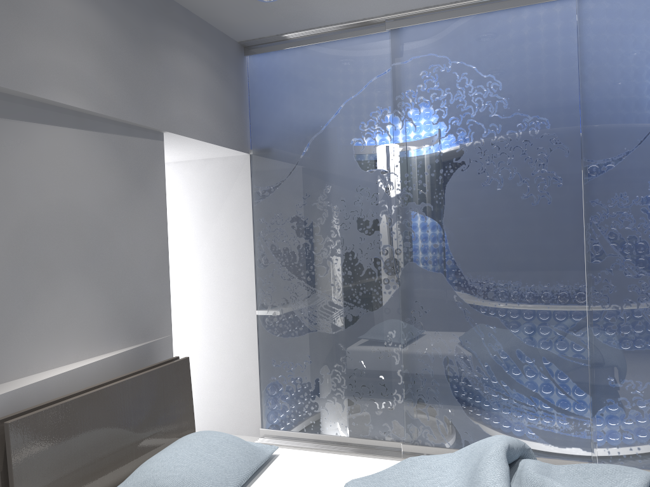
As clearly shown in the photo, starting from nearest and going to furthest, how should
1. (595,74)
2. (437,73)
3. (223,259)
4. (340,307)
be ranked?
(595,74), (437,73), (340,307), (223,259)

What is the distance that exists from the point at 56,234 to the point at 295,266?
68.5 inches

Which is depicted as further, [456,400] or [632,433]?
[456,400]

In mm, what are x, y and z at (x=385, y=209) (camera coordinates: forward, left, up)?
(3580, -386, 216)

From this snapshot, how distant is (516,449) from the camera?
85.8 inches

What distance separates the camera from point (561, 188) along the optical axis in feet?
10.4

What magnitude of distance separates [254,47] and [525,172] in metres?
2.00

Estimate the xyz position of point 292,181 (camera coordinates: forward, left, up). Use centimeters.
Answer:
(381, 22, 42)

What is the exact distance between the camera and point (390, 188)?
3564 millimetres

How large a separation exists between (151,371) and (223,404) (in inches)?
64.1

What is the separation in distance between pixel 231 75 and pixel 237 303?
1567mm

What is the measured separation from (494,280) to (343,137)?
1311 mm

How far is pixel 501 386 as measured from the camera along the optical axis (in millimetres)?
3328

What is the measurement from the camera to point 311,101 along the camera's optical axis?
3.74 m

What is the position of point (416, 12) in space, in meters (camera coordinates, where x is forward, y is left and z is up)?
(3.42, -0.56, 1.41)

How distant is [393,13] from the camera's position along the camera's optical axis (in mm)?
3445

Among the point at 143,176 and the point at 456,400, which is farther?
the point at 456,400

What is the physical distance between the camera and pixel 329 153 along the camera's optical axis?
146 inches

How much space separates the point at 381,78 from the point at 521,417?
7.32 feet

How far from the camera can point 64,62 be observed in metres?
2.36

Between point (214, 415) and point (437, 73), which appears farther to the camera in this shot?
point (214, 415)

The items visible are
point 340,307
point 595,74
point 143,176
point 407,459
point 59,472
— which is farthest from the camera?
point 340,307

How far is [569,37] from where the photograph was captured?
10.3 feet
